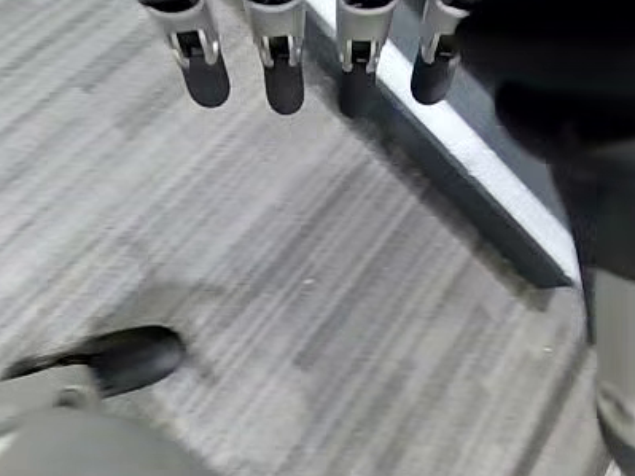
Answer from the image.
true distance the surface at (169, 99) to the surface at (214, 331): 30.0 centimeters
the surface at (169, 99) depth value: 64.7 centimeters
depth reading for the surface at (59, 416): 24.8 centimeters
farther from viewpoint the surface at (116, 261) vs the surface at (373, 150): the surface at (373, 150)
